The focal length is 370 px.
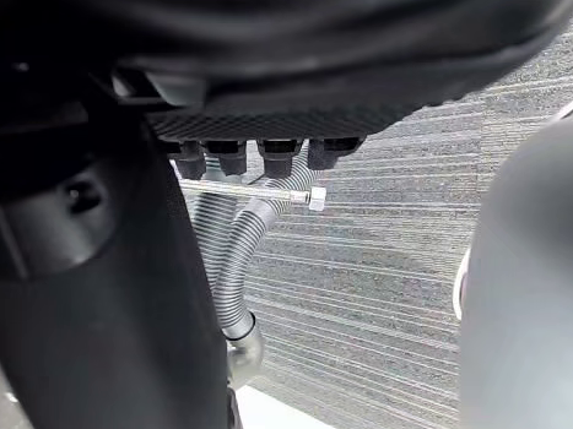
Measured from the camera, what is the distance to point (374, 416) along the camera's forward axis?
2.406 feet

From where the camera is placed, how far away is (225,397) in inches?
2.64

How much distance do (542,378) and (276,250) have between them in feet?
2.561

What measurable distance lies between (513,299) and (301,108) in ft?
0.206

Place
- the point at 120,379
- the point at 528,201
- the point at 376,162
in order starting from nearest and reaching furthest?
the point at 120,379 < the point at 528,201 < the point at 376,162

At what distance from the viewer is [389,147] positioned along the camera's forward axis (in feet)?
2.254

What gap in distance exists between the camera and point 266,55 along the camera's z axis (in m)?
0.051

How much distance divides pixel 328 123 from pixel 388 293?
682 millimetres

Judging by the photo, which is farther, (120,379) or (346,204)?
(346,204)

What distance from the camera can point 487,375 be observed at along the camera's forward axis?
0.086 meters

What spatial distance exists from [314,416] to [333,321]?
23.1 cm

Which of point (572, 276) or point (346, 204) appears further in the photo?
point (346, 204)

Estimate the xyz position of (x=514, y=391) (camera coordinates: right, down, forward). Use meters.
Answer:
(0.049, 0.038, 0.081)

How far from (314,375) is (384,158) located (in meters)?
0.487

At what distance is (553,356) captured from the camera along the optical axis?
0.077 m

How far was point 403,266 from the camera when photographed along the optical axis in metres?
0.687

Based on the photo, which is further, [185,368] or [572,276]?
[572,276]

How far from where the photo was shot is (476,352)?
0.088 metres

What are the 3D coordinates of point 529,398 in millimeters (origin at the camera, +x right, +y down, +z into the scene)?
(51, 39, 79)

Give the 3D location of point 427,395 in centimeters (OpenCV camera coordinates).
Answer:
(25.7, 33.0, 67.5)

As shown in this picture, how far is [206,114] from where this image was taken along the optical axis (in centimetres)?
6.4

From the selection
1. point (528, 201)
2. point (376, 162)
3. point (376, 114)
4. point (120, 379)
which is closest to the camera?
point (120, 379)

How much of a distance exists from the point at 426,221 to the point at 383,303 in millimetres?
176
